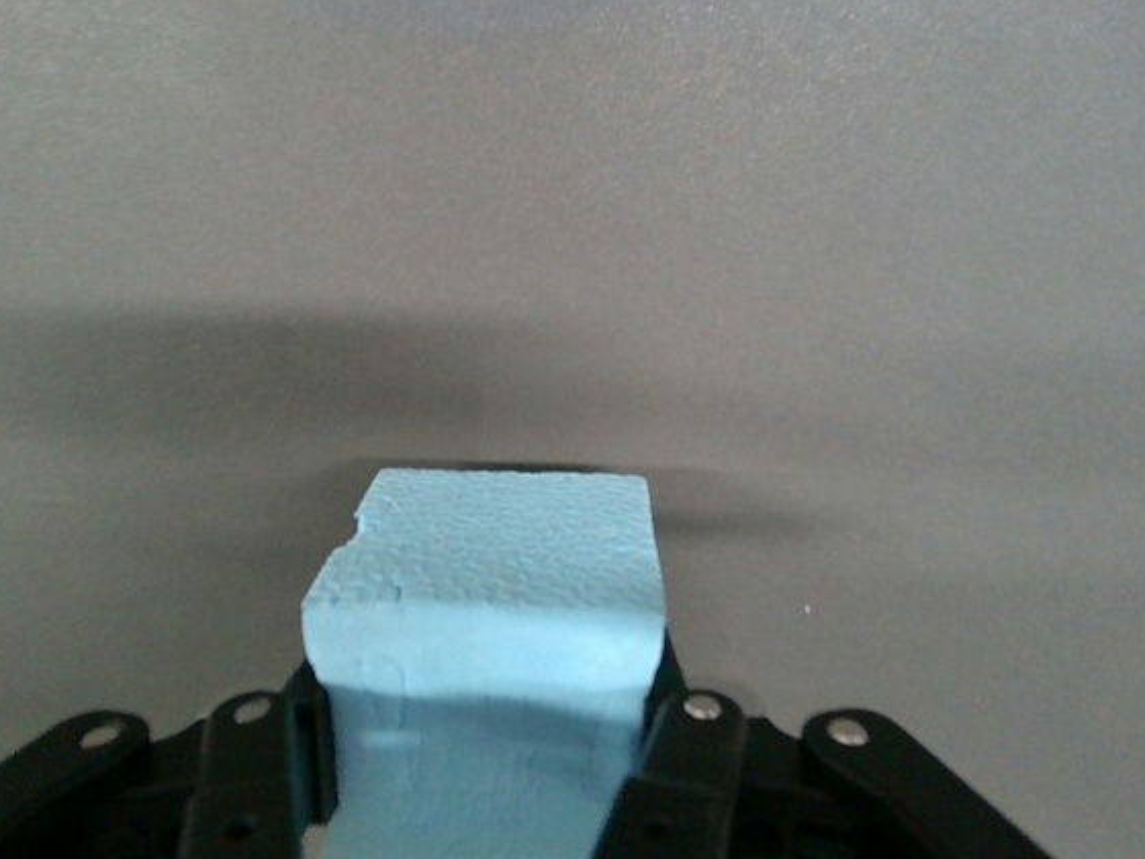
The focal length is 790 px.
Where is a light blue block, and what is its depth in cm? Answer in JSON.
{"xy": [485, 624], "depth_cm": 11.7}
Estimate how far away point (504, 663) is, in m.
0.117
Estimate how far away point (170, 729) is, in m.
0.216
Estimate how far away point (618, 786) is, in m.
0.123
